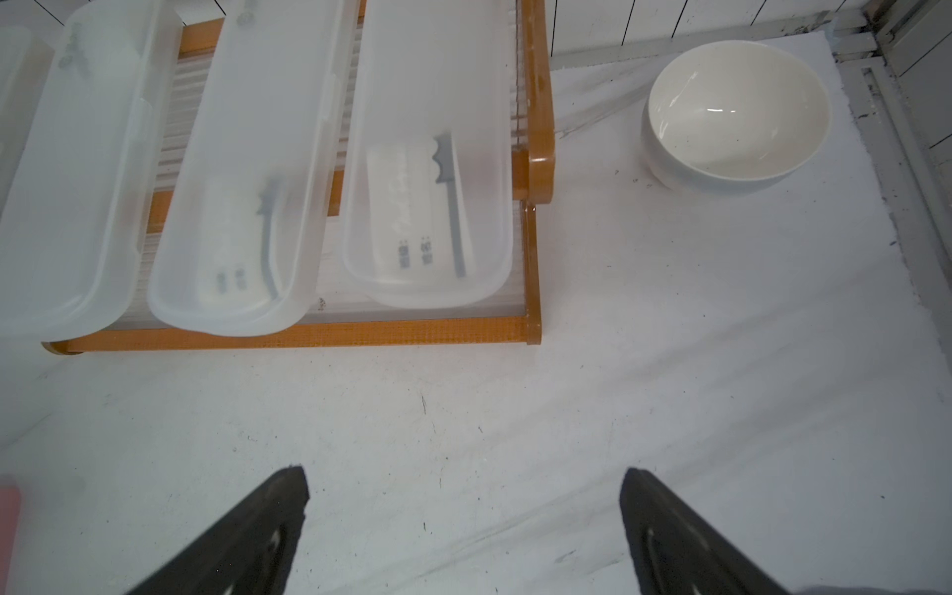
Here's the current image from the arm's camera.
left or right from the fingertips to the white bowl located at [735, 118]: right
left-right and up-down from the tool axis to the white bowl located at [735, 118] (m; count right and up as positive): [0.228, 0.089]
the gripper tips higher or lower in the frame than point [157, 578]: higher
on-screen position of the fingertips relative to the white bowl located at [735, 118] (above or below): below
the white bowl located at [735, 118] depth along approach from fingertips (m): 0.258
